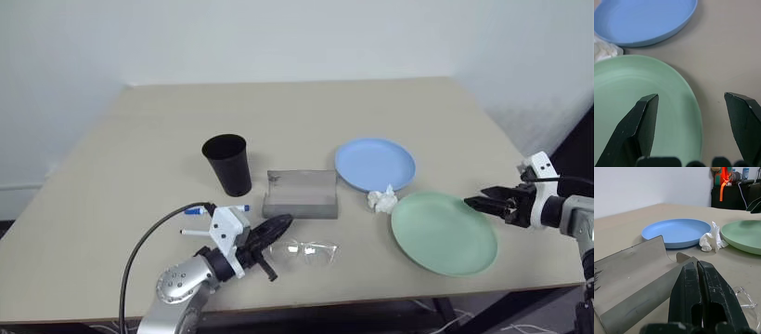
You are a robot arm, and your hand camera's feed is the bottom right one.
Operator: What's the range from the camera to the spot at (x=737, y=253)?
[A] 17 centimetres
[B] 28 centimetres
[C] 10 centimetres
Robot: B
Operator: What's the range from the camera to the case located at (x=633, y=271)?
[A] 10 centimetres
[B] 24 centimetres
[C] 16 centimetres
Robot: B
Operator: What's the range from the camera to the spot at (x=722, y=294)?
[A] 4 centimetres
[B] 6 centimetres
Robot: B
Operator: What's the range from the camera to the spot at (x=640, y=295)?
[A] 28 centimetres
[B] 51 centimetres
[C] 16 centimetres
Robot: C
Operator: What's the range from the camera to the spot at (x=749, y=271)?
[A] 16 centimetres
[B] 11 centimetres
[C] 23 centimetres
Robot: C
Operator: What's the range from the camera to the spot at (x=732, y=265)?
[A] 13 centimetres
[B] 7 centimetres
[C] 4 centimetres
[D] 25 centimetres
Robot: D
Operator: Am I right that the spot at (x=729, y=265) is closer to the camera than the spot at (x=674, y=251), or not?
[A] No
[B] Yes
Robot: B
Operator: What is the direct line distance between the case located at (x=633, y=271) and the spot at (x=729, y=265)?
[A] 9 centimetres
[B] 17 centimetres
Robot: B
